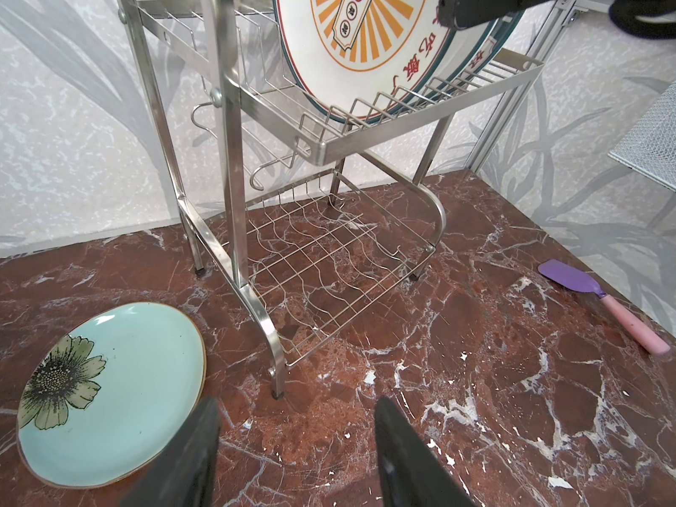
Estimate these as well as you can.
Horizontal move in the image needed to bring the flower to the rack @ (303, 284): right.
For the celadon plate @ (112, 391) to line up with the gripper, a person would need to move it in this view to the right.
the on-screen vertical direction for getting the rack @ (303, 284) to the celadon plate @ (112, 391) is down
